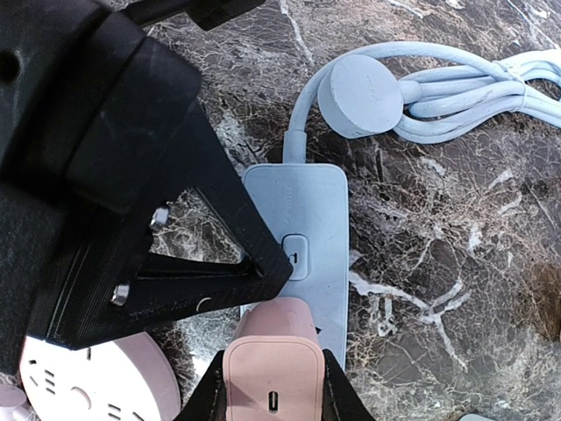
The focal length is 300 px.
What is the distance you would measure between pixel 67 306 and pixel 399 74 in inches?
7.10

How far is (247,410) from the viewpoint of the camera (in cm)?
7.2

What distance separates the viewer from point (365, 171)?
5.74 inches

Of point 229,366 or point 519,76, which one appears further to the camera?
point 519,76

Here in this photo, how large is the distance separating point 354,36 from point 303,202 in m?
0.111

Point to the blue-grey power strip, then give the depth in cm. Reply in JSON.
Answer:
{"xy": [302, 206], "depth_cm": 11.8}

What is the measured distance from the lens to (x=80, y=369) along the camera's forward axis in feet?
0.384

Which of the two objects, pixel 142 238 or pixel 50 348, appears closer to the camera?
pixel 142 238

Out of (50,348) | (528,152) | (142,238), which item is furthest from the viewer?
(528,152)

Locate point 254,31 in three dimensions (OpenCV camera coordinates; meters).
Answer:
(-0.011, -0.106, 0.156)

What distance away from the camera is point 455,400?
0.132m

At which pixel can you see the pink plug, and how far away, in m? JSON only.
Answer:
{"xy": [270, 360], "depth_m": 0.072}

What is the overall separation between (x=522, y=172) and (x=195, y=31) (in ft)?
0.724

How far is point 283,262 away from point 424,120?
0.100m

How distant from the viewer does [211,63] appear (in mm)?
155

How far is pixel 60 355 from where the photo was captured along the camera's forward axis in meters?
0.118

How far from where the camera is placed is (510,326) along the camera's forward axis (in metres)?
0.134

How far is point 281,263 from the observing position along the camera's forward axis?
0.105m

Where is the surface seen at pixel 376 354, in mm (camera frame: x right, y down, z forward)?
(54, 75, 138)
